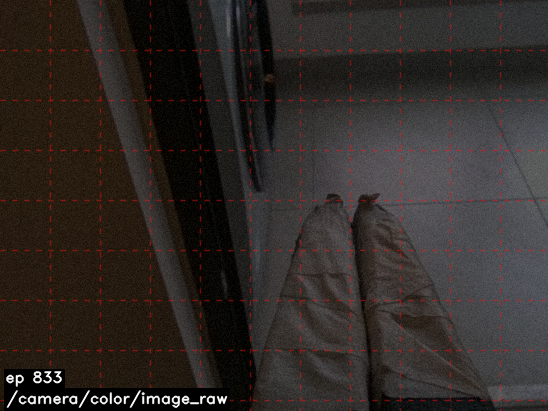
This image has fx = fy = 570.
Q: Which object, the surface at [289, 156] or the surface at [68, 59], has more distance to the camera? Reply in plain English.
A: That's the surface at [289, 156].
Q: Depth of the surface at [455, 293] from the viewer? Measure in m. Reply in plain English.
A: I'd say 1.29 m.
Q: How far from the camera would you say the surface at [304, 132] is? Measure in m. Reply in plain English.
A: 1.98 m or so.
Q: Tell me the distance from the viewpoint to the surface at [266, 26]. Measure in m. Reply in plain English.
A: I'd estimate 1.31 m.
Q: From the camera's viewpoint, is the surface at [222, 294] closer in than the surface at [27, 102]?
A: no
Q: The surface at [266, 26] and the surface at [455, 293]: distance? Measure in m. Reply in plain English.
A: It comes to 0.74 m.
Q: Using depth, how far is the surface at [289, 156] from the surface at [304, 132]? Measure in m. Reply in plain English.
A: They're about 0.16 m apart.
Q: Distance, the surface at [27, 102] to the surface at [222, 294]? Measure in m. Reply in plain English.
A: Straight line: 0.34 m.
